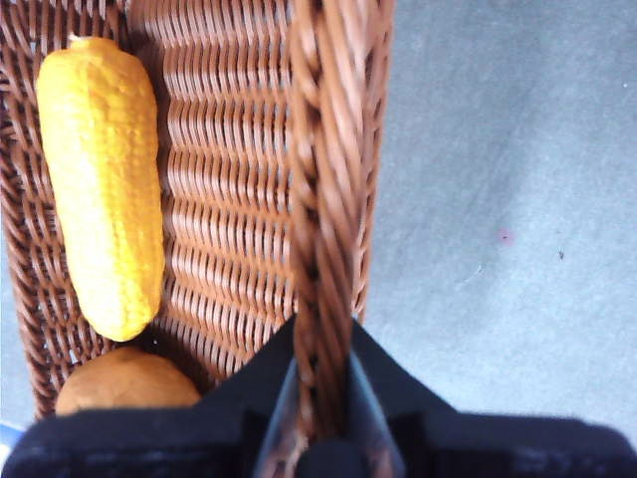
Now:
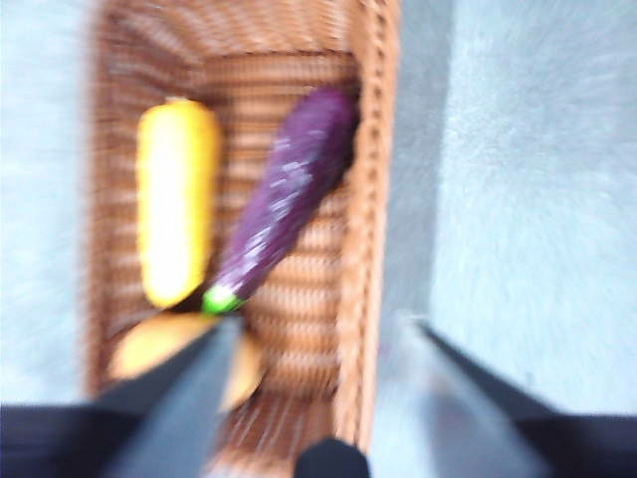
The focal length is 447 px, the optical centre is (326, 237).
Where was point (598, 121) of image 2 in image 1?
out of view
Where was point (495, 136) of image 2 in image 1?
out of view
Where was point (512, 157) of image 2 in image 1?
out of view
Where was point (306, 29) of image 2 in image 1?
out of view
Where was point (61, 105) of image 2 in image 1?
out of view
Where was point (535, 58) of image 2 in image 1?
out of view
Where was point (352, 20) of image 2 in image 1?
out of view
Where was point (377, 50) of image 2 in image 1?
out of view
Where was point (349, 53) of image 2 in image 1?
out of view
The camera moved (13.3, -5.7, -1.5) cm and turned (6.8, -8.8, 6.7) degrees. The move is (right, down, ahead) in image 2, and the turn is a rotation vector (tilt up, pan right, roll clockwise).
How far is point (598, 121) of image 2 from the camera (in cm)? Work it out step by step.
Same point in image 1: out of view, so can't triangulate
Depth by eye ≈ 25.7 cm
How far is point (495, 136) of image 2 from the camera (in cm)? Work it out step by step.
Same point in image 1: out of view, so can't triangulate
Depth by eye ≈ 27.4 cm
